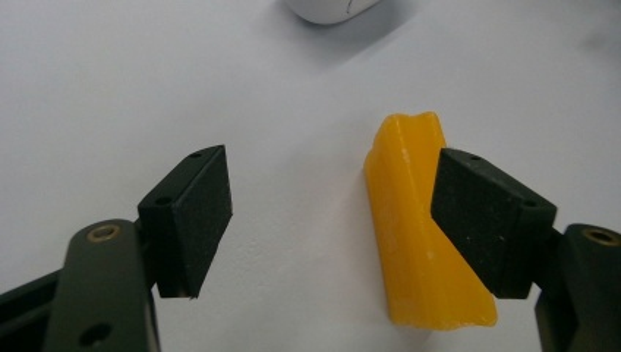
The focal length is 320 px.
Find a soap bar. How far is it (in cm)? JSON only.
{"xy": [441, 299], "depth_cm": 13.4}
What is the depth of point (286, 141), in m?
0.236
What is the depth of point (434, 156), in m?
0.161
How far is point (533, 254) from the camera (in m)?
0.074
